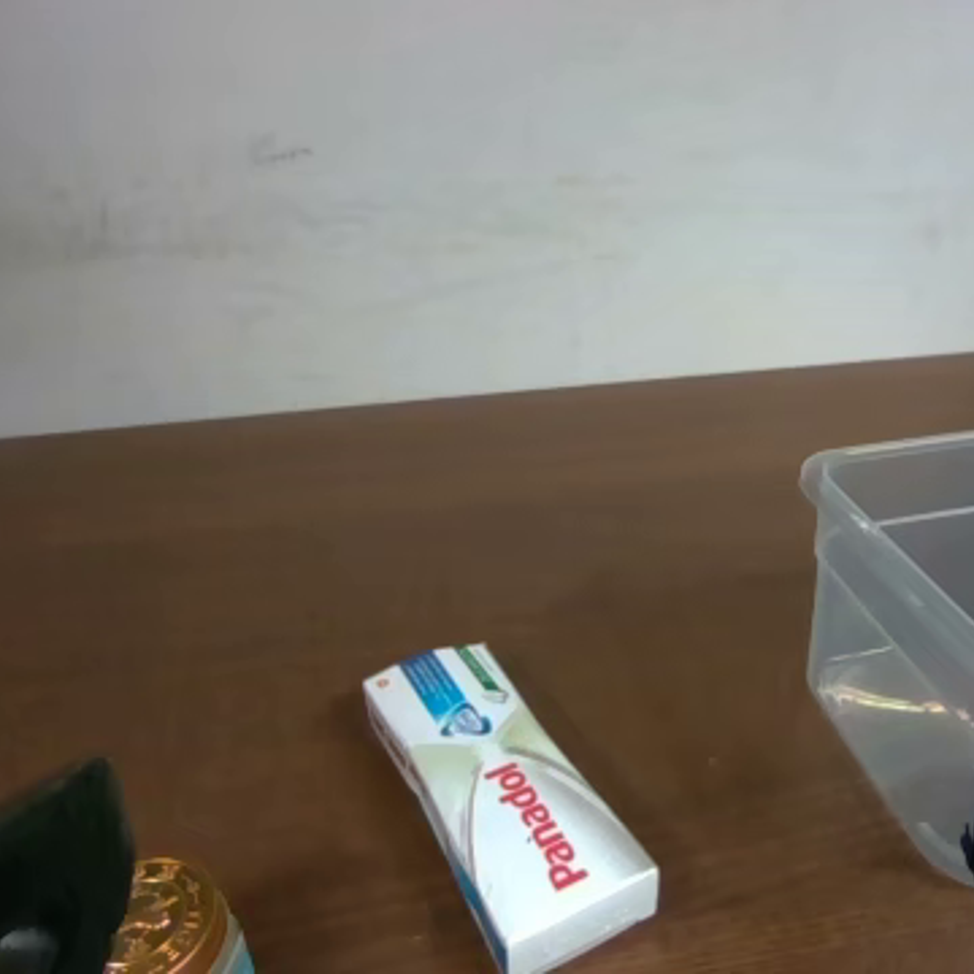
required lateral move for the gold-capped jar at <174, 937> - Left
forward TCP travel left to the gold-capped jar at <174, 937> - 2.7 in
